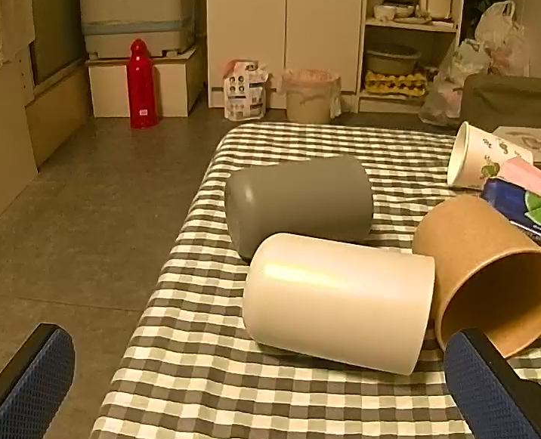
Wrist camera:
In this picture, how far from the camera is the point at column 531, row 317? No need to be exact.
About 27 centimetres.
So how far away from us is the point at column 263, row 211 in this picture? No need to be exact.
About 32 centimetres.
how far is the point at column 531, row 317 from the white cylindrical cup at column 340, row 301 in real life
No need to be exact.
About 14 centimetres.
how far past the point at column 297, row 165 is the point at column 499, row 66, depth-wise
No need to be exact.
About 152 centimetres.
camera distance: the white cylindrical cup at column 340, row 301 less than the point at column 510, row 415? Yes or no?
No.
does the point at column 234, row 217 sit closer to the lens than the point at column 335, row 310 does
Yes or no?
No.
